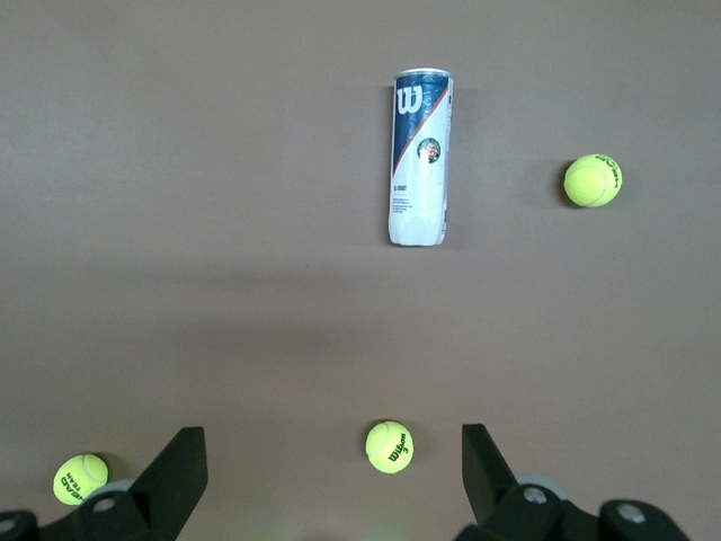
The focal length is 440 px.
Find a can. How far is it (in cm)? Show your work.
Location: (424, 90)
Edge pixels: (415, 244), (424, 69)
Size in pixels = √((424 - 415)² + (244 - 69)²) = 175 px
Physical size ≈ 20.8 cm
Distance from the camera = focal length × physical size / size in pixels = 440 × 20.8 / 175 = 52.3 cm
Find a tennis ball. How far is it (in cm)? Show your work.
Location: (594, 179)
Edge pixels: (592, 154), (592, 206)
Size in pixels = 206 - 154 = 52 px
Physical size ≈ 6.4 cm
Distance from the camera = focal length × physical size / size in pixels = 440 × 6.4 / 52 = 54.2 cm
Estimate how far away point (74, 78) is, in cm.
58.7
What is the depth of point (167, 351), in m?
0.646
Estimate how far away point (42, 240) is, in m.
0.625
